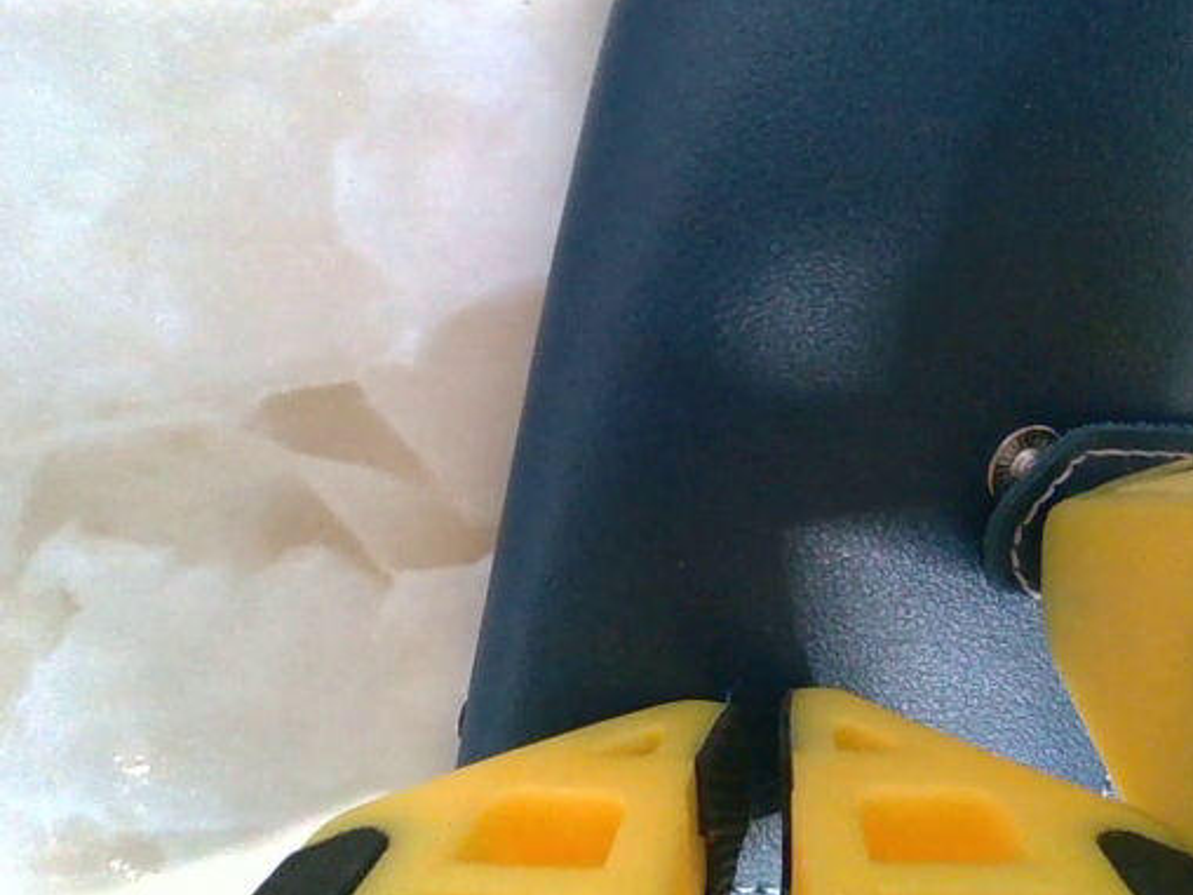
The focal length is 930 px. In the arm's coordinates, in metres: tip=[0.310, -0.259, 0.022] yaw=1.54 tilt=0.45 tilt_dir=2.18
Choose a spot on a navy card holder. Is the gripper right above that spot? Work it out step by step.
Navy card holder: pixel (895, 297)
Spot straight below the gripper: (744, 735)
Gap right in the picture ≈ 0.012 m
Gap up in the picture ≈ 0.044 m
Picture right, in the arm's axes = (cos(yaw), sin(yaw)) = (cos(1.54), sin(1.54)) = (0.031, 1.000)
Picture up, in the arm's axes = (-sin(yaw), cos(yaw)) = (-1.000, 0.031)
Move = gap right * picture right + gap up * picture up = 0.012 * (0.031, 1.000) + 0.044 * (-1.000, 0.031) = (-0.044, 0.013) m
Goal = tip + move = (0.310, -0.259) + (-0.044, 0.013) = (0.266, -0.246) m
Length of the move = sqrt((-0.044)^2 + 0.013^2) = 0.046 m
Lined up (within 0.02 m)? 0.046 >= 0.02, so no
